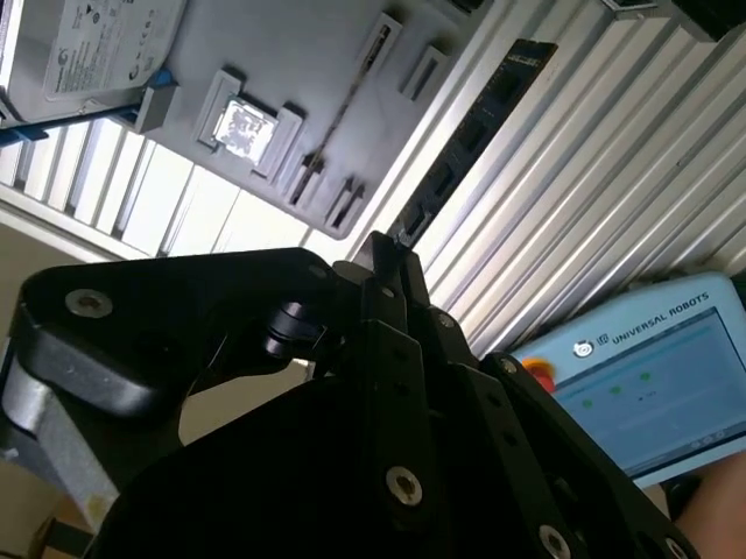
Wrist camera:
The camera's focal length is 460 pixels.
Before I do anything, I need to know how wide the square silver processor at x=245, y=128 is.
Roughly 36 millimeters.

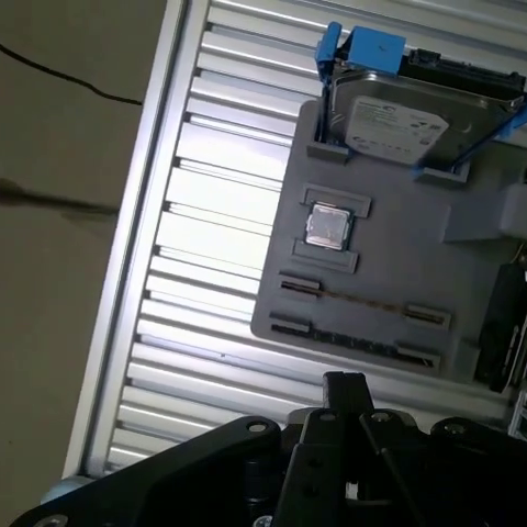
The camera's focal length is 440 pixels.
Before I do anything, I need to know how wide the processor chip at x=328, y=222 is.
Roughly 35 millimeters.

